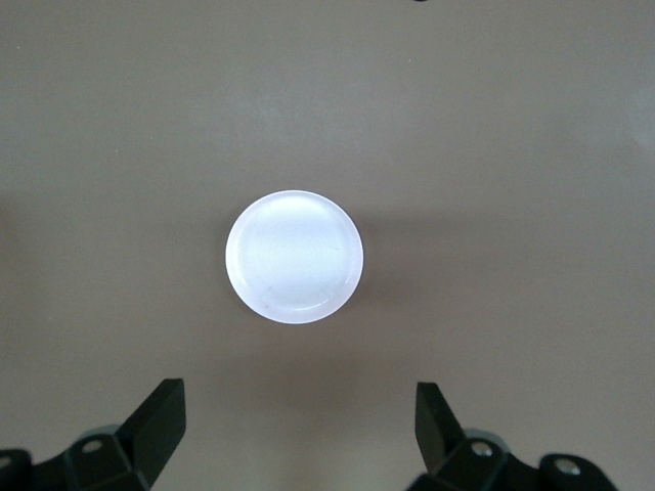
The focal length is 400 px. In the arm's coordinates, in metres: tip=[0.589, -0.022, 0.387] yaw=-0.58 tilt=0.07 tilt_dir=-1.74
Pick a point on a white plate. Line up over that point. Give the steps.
White plate: at (294, 251)
Spot straight below the gripper: (311, 240)
Gap right in the image ≈ -0.025 m
Gap up in the image ≈ -0.014 m
Image right, in the arm's axes = (cos(yaw), sin(yaw)) = (cos(-0.58), sin(-0.58)) = (0.836, -0.548)
Image up, in the arm's axes = (-sin(yaw), cos(yaw)) = (0.548, 0.836)
Move = gap right * image right + gap up * image up = -0.025 * (0.836, -0.548) + (-0.014) * (0.548, 0.836) = (-0.029, 0.002) m
Goal = tip + move = (0.589, -0.022) + (-0.029, 0.002) = (0.560, -0.020) m
Distance to move = sqrt((-0.029)^2 + 0.002^2) = 0.029 m
Already lined up (within 0.02 m)? 0.029 >= 0.02, so no
